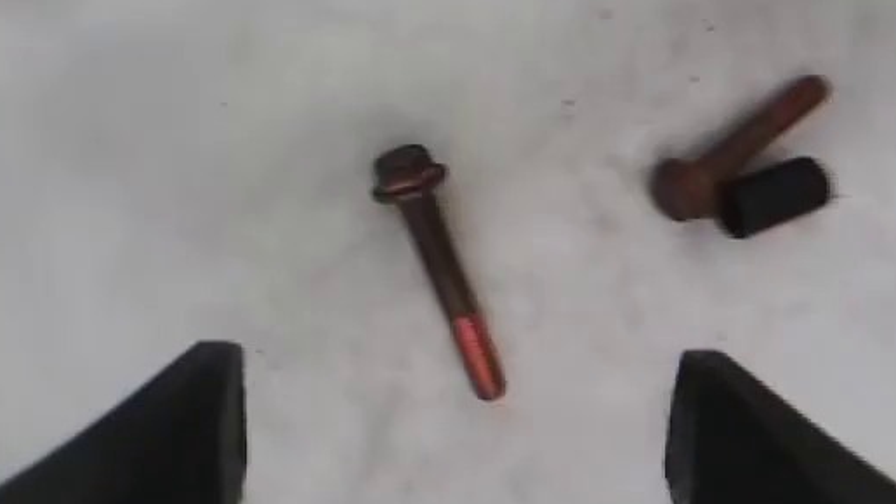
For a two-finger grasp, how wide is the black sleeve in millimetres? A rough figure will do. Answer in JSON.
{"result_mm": 18}
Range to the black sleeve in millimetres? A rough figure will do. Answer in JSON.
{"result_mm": 257}
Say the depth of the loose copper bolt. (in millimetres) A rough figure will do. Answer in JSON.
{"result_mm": 229}
